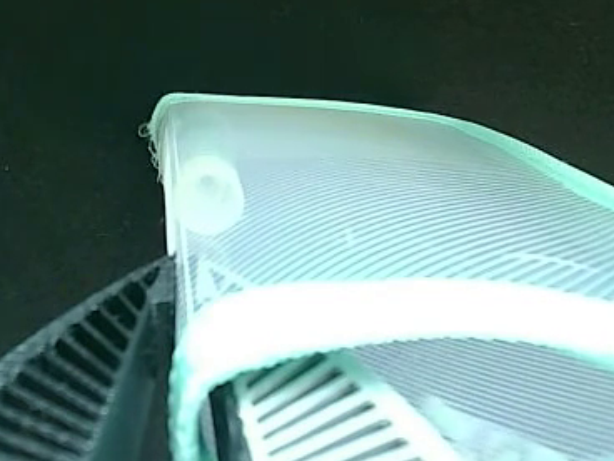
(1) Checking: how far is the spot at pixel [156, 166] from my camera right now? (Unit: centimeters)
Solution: 27.2 cm
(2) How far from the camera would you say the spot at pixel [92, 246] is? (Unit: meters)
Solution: 0.265 m
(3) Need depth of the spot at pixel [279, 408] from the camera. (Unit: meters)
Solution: 0.101 m
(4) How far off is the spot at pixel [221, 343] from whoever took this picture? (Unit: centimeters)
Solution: 10.3 cm
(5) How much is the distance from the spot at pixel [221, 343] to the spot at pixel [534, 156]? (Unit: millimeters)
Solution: 222 mm
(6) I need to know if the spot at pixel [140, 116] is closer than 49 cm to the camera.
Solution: yes
